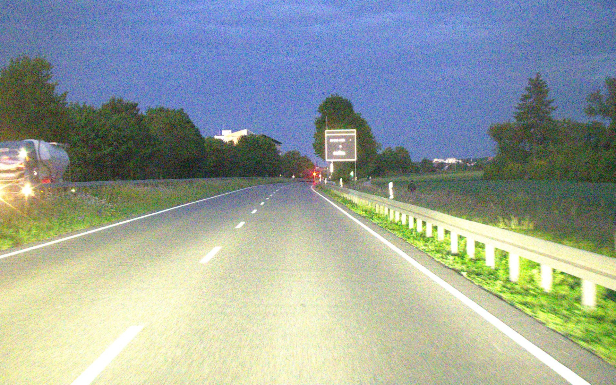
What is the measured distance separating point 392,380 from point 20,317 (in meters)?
4.95

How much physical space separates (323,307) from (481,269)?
6.05 metres

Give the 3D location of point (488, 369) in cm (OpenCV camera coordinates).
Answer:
(145, 142, 873)

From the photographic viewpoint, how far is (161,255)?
798 inches

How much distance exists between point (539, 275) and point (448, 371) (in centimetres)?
781

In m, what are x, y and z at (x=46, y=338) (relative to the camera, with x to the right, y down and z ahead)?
(-2.41, 1.38, 10.19)

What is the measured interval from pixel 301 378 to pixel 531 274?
8530 mm

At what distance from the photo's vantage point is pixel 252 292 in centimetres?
1421

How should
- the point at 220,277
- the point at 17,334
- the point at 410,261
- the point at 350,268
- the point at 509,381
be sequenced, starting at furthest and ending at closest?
the point at 410,261 > the point at 350,268 > the point at 220,277 > the point at 17,334 > the point at 509,381

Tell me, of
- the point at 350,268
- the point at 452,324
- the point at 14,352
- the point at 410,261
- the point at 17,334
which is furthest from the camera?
the point at 410,261

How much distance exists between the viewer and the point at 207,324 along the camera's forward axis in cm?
1119

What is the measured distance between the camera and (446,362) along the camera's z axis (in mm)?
8988

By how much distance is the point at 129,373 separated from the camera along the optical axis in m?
8.56

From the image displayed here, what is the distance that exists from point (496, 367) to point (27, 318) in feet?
17.5

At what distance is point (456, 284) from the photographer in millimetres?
15175

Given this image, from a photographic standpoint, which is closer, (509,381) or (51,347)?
(509,381)

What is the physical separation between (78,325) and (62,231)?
50.4 feet

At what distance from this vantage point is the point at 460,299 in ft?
43.9

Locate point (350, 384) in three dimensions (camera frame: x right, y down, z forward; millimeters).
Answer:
(331, 1431, 8088)

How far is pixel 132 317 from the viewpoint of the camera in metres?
11.7

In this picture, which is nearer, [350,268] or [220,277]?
[220,277]

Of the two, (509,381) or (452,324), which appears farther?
(452,324)

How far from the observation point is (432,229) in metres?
27.9
